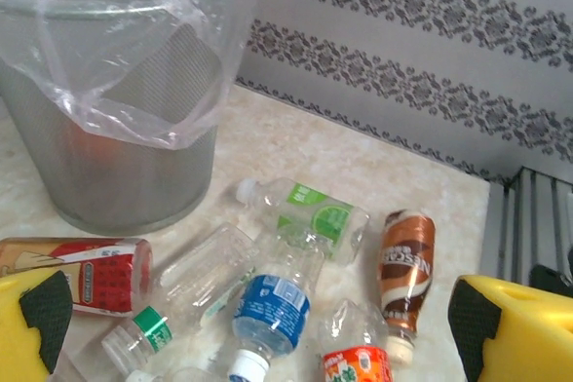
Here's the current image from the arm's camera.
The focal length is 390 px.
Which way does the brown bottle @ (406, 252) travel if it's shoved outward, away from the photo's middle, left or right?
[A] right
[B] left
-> A
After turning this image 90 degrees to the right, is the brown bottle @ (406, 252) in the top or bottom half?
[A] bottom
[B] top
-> A
